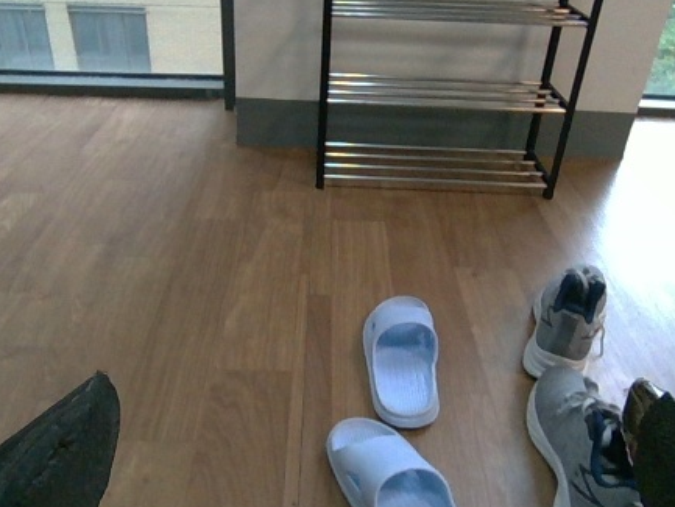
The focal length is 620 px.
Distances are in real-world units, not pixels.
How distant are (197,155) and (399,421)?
0.924 meters

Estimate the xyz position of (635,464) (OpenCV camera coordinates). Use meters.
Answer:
(0.046, 0.033, 0.098)

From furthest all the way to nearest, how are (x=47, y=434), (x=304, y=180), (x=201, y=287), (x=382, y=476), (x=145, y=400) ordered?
1. (x=304, y=180)
2. (x=201, y=287)
3. (x=145, y=400)
4. (x=382, y=476)
5. (x=47, y=434)

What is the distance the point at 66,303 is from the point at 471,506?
25.82 inches

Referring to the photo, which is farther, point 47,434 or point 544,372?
point 544,372

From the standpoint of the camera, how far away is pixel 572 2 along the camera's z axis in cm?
135.1

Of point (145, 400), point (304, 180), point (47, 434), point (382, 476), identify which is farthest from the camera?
point (304, 180)

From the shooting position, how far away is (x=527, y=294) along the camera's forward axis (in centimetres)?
100.7

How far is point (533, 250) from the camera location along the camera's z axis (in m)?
1.131

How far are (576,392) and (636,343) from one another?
0.246 meters

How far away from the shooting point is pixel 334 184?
4.390 ft

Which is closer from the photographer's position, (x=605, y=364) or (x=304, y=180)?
(x=605, y=364)

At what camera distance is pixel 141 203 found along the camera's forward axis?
4.080 feet

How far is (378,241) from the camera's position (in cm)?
113.9

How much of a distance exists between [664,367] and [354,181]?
0.710m

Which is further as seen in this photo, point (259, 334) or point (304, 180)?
point (304, 180)

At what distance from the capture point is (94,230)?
114.4 centimetres

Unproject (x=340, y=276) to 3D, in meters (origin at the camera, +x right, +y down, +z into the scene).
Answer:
(0.004, 0.039, 1.033)

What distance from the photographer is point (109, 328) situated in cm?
89.5

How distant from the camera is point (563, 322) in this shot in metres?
0.810

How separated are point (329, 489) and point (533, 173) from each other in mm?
961

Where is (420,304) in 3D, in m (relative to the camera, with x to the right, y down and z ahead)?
(0.114, 0.071, 0.868)

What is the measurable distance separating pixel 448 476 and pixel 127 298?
553 mm
